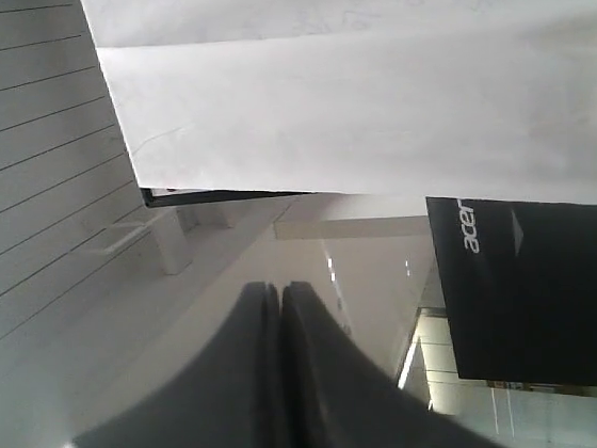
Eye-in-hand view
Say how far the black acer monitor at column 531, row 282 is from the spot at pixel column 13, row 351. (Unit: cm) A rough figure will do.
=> 265cm
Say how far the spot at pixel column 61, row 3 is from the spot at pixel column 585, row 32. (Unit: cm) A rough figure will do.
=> 300cm
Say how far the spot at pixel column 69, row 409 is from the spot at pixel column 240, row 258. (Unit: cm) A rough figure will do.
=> 133cm
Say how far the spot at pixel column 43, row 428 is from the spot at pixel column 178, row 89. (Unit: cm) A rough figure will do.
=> 242cm
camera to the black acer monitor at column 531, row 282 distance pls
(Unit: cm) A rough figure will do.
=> 85cm
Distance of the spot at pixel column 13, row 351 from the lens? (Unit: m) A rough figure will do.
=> 2.70m
